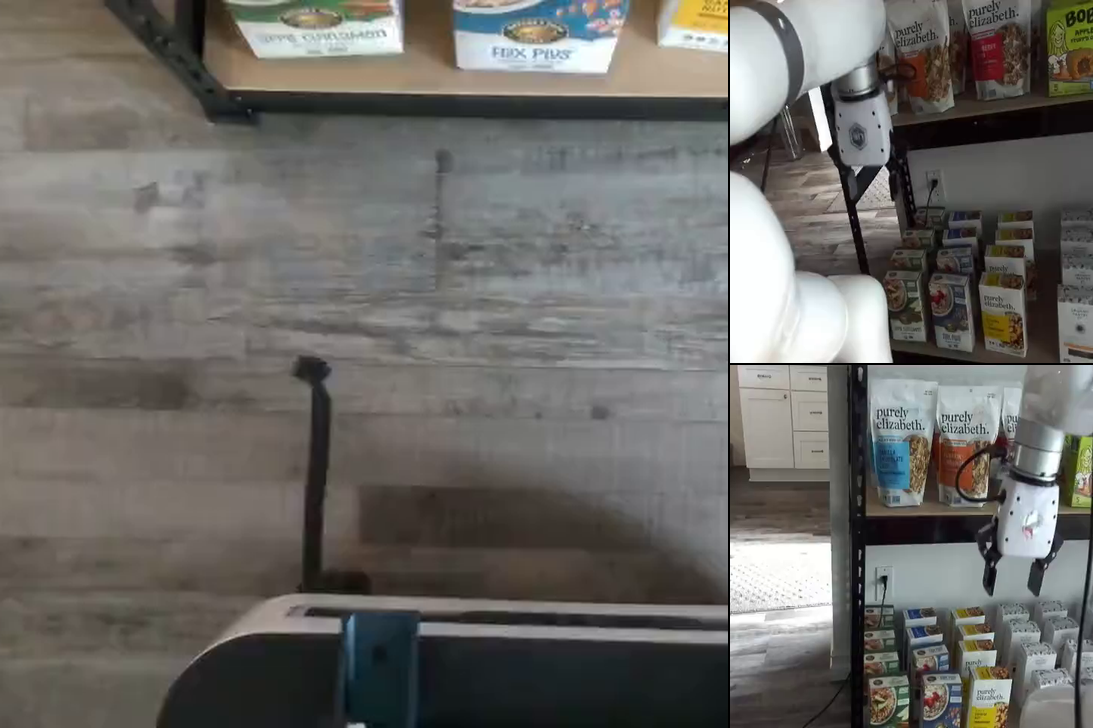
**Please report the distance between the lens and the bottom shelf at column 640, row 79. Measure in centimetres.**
That's 76.0 cm.

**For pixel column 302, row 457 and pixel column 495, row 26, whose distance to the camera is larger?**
The more distant is pixel column 302, row 457.

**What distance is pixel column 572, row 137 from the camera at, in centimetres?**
Its depth is about 84.2 cm.

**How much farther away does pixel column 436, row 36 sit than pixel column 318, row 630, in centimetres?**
About 24.3 cm further away.

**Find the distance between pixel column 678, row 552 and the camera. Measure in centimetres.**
Maybe 81.6 cm.

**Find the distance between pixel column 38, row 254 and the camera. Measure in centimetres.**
It's about 91.4 cm away.

